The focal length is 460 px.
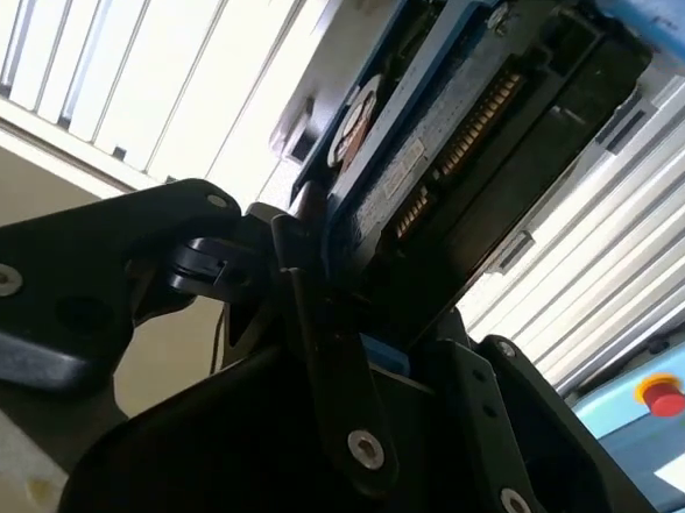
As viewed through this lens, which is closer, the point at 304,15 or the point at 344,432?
the point at 344,432

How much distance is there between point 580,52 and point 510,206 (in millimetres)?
30

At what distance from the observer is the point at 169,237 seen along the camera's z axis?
9.2 centimetres

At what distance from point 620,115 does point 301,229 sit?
267 mm

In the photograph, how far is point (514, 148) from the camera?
0.089 m

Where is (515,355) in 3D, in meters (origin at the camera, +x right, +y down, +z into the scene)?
(0.044, 0.025, 0.119)

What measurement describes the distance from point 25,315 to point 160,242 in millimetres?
31

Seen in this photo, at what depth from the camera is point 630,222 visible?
0.360 m

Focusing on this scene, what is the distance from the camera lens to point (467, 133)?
0.093 meters

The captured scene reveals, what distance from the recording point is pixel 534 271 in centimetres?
38.2

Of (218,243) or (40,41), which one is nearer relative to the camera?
(218,243)

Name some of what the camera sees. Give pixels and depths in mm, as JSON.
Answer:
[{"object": "disk", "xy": [452, 144], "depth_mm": 95}]

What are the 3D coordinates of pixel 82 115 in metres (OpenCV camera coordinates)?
(-0.179, -0.097, 0.309)

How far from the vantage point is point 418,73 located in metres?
0.115

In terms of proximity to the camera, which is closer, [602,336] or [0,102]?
[0,102]

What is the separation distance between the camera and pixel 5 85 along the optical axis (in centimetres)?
29.9

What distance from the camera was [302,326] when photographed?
8.3 centimetres
